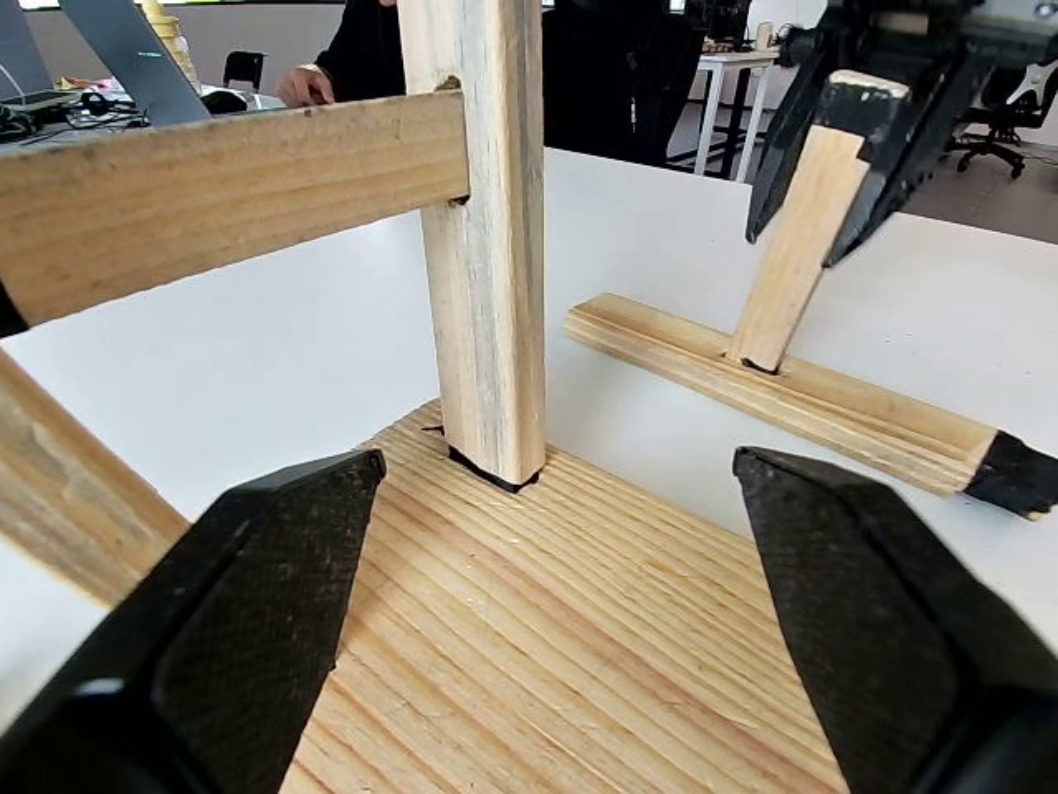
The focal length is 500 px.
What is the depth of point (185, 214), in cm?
9.2
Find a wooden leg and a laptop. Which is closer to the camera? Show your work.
Wooden leg: at (480, 42), depth: about 12.1 cm
Laptop: at (116, 28), depth: about 61.0 cm
Depths: 12.1 < 61.0
Closer: wooden leg
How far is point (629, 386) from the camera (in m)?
0.279
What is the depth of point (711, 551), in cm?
16.4
